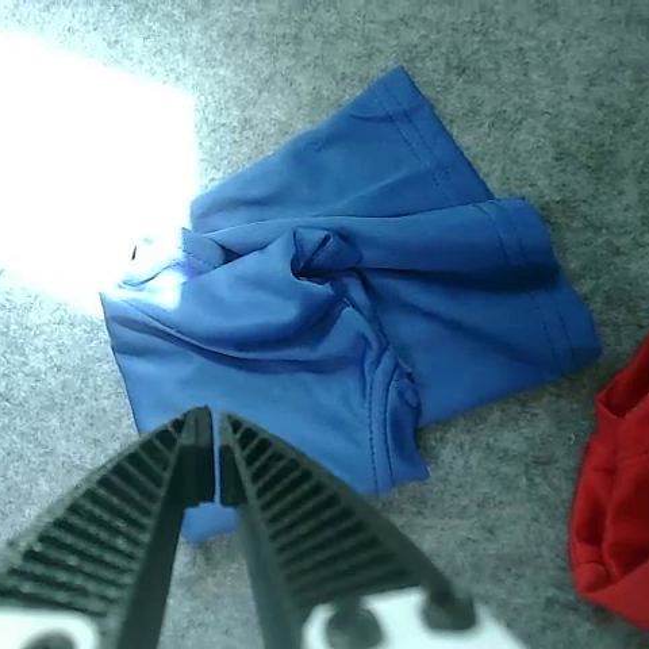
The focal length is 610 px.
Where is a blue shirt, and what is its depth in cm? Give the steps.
Pixel: (356, 325)
Edge pixels: (238, 172), (417, 440)
Apparent span = √((417 − 238)² + (440 − 172)²) = 322 px
True span ≈ 15.6 cm
Depth = focal length × true span / apparent span = 610 × 15.6 / 322 = 29.6 cm
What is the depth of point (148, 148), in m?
0.327
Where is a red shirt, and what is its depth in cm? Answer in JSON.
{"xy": [632, 500], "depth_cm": 24.2}
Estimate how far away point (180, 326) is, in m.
0.277
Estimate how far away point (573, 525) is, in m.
0.264
